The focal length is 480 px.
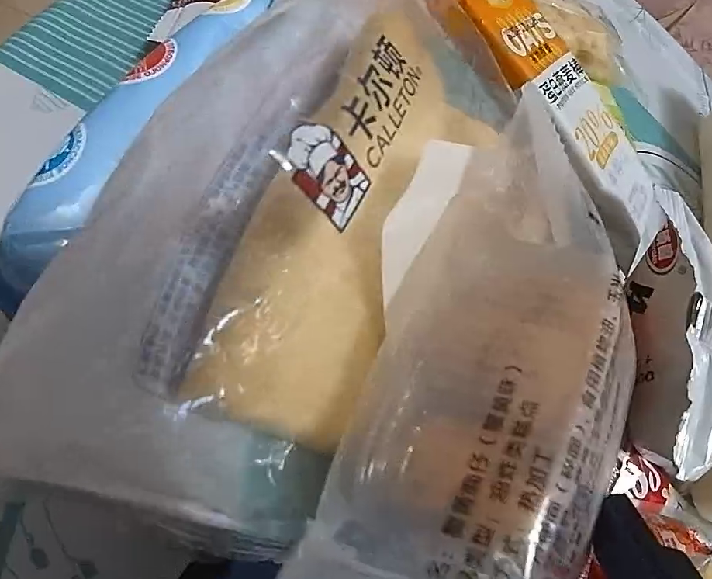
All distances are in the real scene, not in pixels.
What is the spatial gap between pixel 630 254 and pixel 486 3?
4.12 inches

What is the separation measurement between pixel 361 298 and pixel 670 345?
0.098 m

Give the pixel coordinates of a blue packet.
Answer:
[75, 161]

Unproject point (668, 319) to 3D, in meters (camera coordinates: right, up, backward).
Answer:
(0.094, -0.006, -0.123)

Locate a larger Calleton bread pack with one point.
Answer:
[254, 238]

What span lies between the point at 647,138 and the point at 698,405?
21.6 cm

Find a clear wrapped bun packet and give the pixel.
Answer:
(486, 440)

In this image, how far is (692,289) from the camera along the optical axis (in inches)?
4.72

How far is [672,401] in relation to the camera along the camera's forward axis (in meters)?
0.112

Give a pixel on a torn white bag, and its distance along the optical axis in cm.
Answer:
[711,347], 11.6 cm

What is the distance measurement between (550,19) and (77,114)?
0.754 ft

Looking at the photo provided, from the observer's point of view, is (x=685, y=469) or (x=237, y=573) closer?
(x=237, y=573)

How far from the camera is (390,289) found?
8.8cm

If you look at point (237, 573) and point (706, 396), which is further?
point (706, 396)

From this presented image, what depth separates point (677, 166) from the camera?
0.857 ft

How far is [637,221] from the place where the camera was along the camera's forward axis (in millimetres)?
141

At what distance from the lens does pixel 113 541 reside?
4.09 inches

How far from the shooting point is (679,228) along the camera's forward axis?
0.446 ft

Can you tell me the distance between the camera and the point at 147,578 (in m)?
0.103

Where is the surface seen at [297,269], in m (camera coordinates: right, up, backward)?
(-0.010, 0.003, -0.081)
